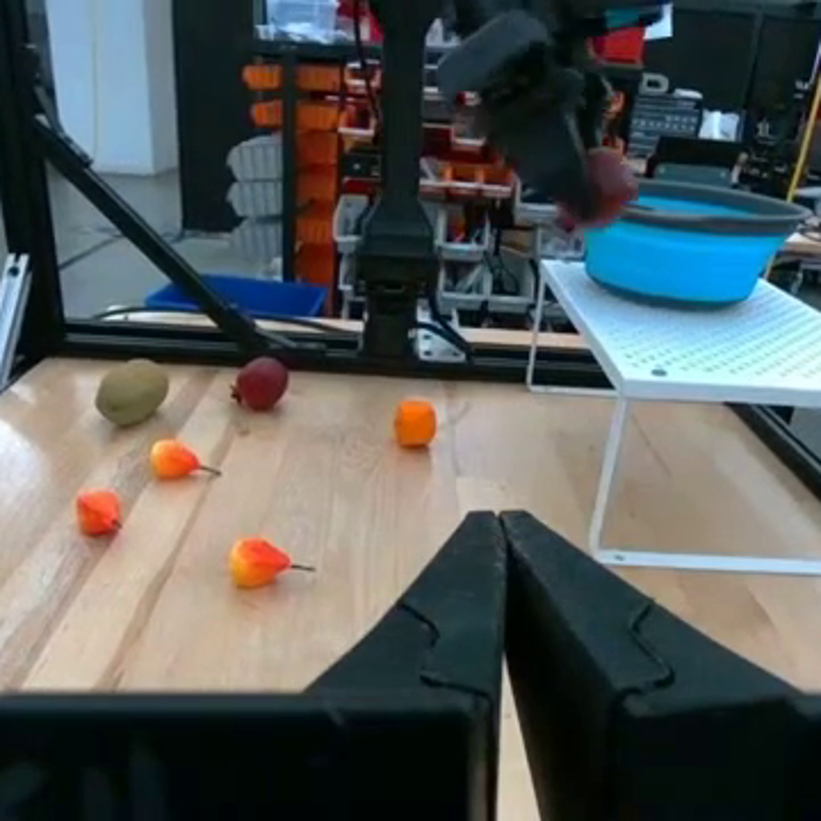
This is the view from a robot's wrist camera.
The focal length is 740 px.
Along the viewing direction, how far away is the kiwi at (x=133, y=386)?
63.3 cm
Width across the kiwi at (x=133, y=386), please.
5.6 cm
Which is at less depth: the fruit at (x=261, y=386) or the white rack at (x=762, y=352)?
The white rack
